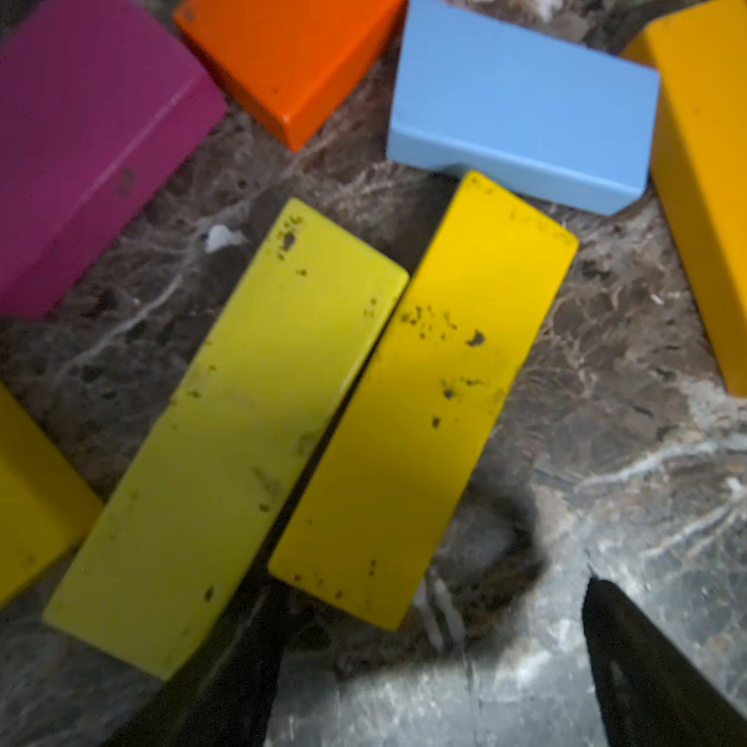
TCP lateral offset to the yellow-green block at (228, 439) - 4 cm to the left
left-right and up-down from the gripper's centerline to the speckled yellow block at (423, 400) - 0 cm to the left, 4 cm up
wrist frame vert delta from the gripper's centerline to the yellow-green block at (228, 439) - 4 cm up
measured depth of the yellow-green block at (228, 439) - 8 cm
